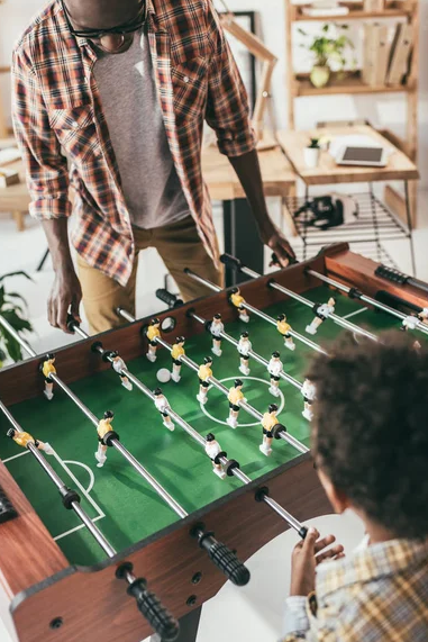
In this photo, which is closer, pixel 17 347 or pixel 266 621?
pixel 266 621

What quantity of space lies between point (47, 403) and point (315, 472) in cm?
69

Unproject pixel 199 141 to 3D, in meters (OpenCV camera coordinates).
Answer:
(-0.05, -0.58, 2.20)

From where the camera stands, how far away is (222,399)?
65.5 inches

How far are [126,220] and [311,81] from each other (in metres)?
2.80

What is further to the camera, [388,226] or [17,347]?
[388,226]

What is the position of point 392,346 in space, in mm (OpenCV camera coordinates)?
(272, 39, 1041)

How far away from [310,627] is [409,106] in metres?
4.07

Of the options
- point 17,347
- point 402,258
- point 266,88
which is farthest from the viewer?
point 402,258

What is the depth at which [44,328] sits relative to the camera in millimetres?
3526

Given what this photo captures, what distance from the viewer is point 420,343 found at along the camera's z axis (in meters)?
1.62

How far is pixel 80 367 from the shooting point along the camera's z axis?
1734 mm

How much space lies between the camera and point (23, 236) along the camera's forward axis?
4717 mm

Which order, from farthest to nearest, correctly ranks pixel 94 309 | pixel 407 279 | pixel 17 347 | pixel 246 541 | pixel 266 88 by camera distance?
1. pixel 266 88
2. pixel 17 347
3. pixel 94 309
4. pixel 407 279
5. pixel 246 541

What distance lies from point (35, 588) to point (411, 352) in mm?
683

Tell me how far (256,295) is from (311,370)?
937 millimetres

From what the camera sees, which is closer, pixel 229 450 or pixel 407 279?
pixel 229 450

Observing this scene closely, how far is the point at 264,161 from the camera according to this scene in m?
3.23

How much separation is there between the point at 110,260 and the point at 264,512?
1.17 m

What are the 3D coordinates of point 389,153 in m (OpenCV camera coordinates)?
(0.91, -0.87, 3.55)

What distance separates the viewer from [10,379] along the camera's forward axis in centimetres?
164

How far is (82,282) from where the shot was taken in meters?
2.33

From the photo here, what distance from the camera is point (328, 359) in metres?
1.05
